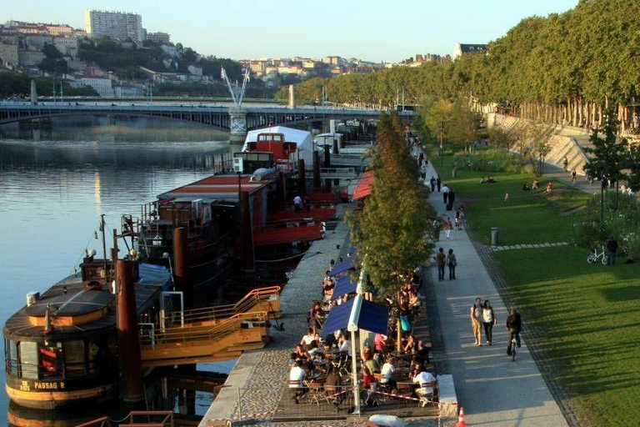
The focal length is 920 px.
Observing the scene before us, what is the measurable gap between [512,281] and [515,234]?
10651 mm

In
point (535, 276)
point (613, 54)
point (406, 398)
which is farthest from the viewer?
point (613, 54)

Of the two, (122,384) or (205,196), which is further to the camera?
(205,196)

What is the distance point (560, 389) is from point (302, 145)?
55.8 metres

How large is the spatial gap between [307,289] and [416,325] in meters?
9.16

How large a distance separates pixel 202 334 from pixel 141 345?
171 cm

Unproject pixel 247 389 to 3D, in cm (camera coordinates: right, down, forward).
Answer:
(-167, 405, 2116)

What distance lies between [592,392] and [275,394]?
6.88 m

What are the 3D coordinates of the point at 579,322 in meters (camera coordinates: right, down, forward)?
(6.95, 2.91, 24.52)

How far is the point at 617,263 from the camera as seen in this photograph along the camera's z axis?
31969 millimetres

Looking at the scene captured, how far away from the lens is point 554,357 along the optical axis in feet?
71.4

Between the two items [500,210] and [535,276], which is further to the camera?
[500,210]

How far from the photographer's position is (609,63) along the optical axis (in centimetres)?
6956

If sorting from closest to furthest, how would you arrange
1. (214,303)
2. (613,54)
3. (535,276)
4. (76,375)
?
(76,375), (535,276), (214,303), (613,54)

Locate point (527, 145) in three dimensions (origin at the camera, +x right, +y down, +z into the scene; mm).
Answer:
(15843, -5175, 69750)

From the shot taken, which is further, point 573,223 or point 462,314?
point 573,223

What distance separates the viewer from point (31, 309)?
24.3 m

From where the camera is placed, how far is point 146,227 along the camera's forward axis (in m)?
39.8

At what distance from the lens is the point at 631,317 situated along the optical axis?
24484 mm

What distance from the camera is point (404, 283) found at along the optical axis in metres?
24.8

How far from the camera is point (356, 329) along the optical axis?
1867cm

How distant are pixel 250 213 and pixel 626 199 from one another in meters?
18.0

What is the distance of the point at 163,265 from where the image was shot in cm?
3750
